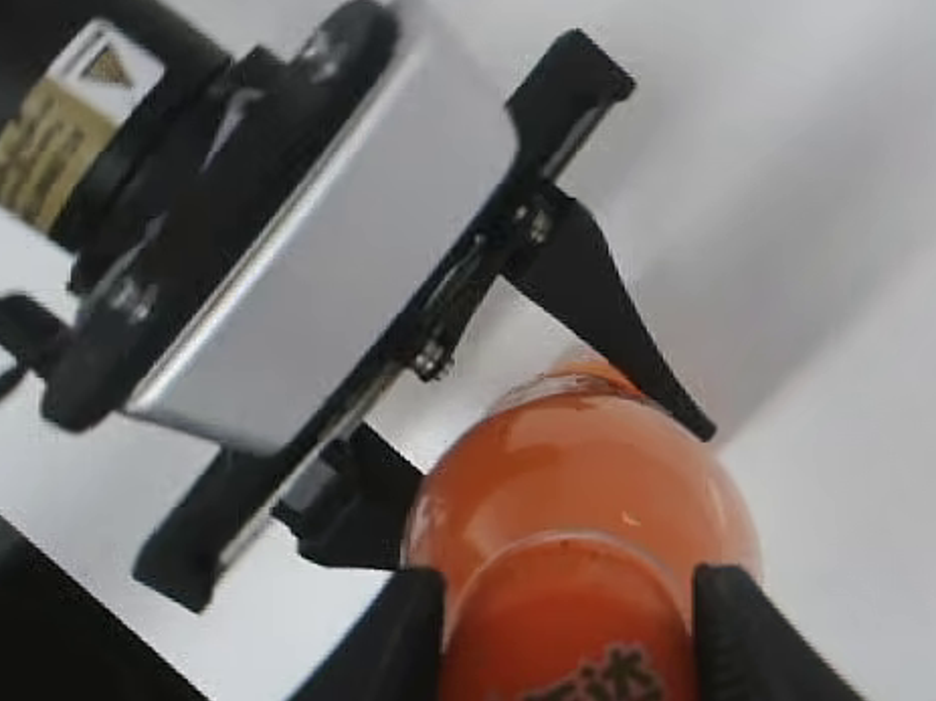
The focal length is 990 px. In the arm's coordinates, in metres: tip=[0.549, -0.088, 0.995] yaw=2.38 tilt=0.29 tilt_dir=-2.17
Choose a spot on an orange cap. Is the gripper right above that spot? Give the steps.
Orange cap: pixel (567, 687)
Going straight down, the gripper lands at: (571, 645)
Gap right in the image ≈ 0.000 m
Gap up in the image ≈ 0.000 m
Image right, in the arm's axes = (cos(yaw), sin(yaw)) = (cos(2.38), sin(2.38)) = (-0.724, 0.690)
Image up, in the arm's axes = (-sin(yaw), cos(yaw)) = (-0.690, -0.724)
Move = gap right × image right + gap up × image up = 0.000 × (-0.724, 0.690) + 0.000 × (-0.690, -0.724) = (0.000, 0.000) m
Target = tip + move = (0.549, -0.088) + (0.000, 0.000) = (0.549, -0.088) m
Length of the move = √(0.000² + 0.000²) = 0.000 m
Lined up (within 0.02 m)? 0.000 < 0.02, so yes
